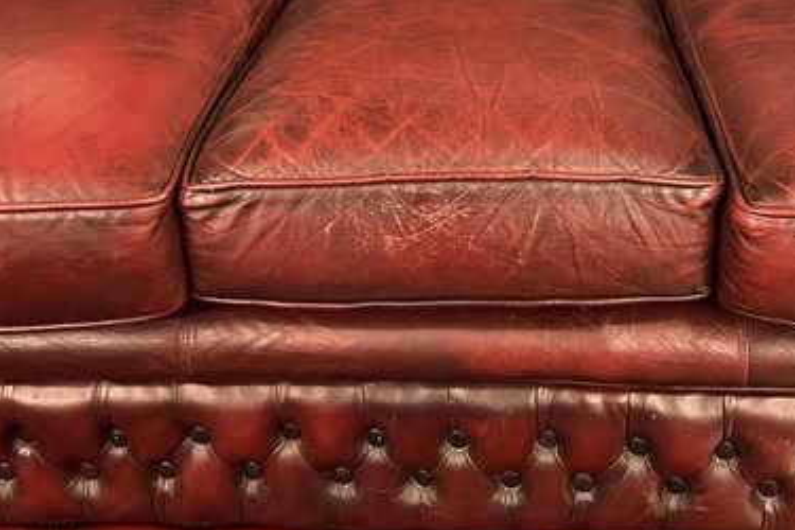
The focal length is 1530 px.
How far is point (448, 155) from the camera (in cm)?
152.9
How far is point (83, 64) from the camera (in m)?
1.626
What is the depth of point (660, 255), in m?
1.538
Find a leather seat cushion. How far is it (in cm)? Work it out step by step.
Pixel: (458, 138)
Opposite edges: (196, 164), (696, 117)
Apparent size = sqrt((696 - 196)^2 + (164 - 117)^2) = 502 px
Actual size: about 51.0 cm
Distance from the camera = focal length * actual size / apparent size = 1530 * 51.0 / 502 = 155.4 cm
